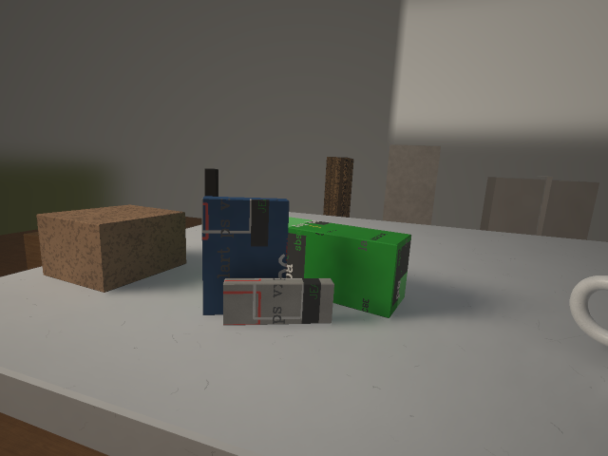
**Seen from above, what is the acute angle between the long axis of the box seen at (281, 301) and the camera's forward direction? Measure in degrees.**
About 82 deg.

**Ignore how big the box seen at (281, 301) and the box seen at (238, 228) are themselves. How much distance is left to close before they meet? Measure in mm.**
About 6 mm.

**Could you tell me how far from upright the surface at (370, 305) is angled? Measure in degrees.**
About 0 deg.

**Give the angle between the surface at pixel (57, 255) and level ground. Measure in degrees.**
About 90 deg.

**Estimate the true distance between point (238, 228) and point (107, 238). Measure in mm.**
About 126 mm.

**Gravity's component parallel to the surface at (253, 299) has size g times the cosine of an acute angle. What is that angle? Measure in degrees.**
About 0 deg.

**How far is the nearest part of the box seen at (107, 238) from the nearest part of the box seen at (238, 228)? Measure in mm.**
About 94 mm.

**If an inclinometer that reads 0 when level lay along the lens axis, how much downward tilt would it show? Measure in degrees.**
About 11 deg.

